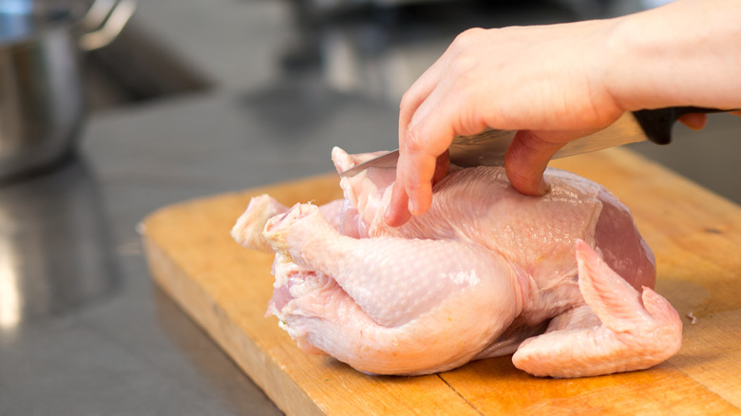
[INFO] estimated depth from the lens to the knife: 888 mm
